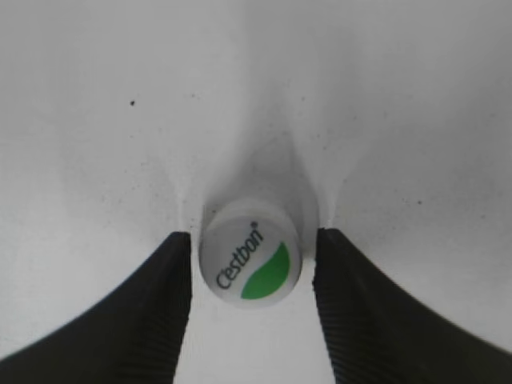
[request] Aligning with the cap. Lateral correction? Vertical correction?
[reply] left 0.001 meters; up 0.006 meters
